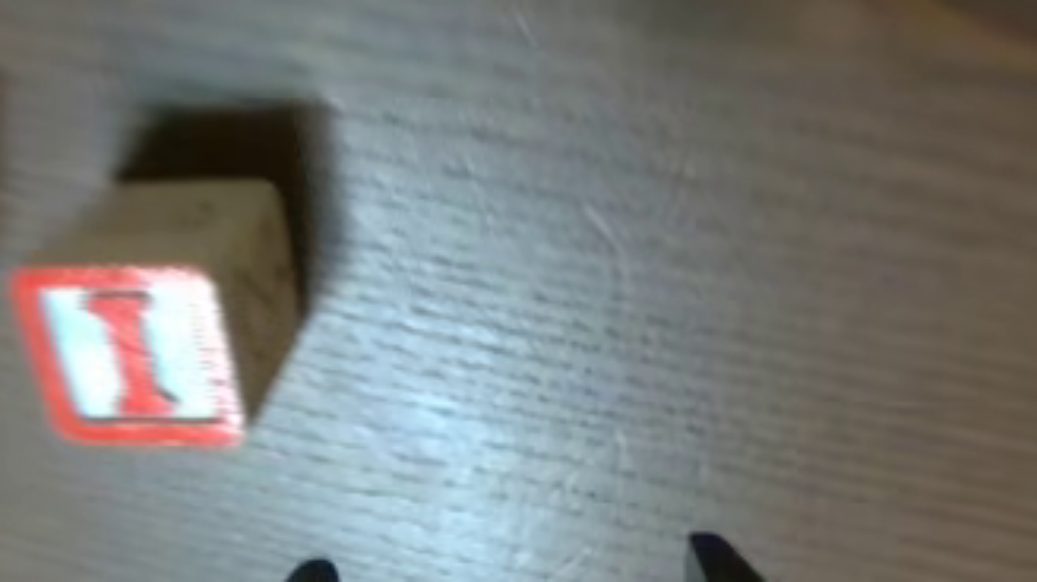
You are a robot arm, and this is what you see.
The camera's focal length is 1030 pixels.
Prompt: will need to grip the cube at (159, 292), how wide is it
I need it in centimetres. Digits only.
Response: 4.0

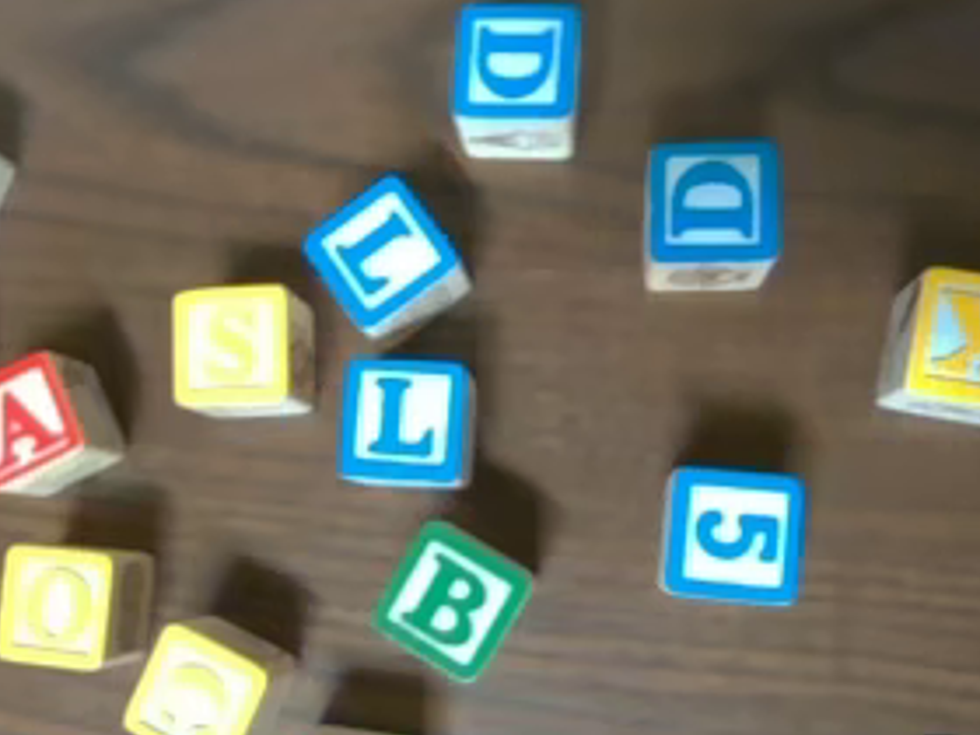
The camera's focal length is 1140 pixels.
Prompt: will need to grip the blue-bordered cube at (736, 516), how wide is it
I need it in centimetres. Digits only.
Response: 3.1

